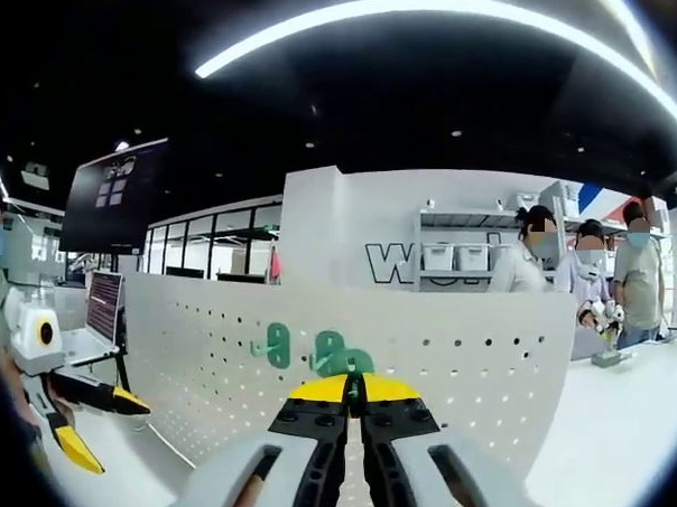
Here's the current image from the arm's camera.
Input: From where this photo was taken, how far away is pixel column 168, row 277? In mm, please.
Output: 282mm
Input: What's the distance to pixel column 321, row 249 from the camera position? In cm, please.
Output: 273.3cm
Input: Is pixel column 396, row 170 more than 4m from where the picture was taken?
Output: No
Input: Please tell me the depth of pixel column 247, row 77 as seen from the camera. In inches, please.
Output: 65.5in
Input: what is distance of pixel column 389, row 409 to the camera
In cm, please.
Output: 6.9cm
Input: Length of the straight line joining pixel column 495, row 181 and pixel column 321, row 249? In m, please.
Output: 2.280m
